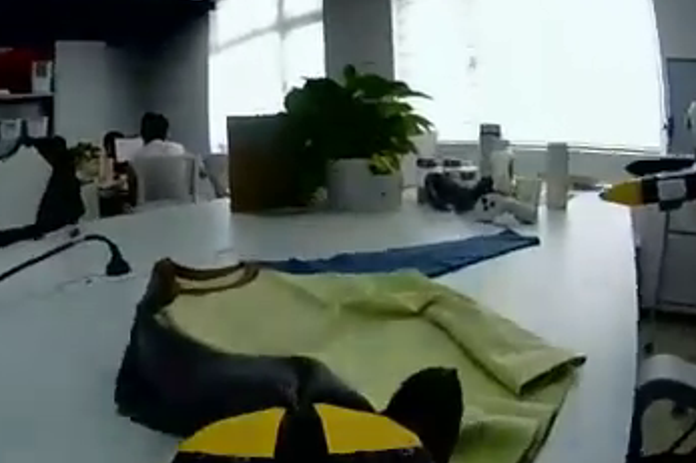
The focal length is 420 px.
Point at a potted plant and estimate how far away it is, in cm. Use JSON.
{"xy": [352, 129], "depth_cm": 100.3}
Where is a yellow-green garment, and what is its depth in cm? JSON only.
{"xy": [378, 329], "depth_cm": 35.1}
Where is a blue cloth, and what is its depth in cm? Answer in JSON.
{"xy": [436, 259], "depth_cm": 55.3}
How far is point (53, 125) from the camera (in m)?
4.295
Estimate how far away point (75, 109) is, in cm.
453.0
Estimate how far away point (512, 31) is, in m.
2.130
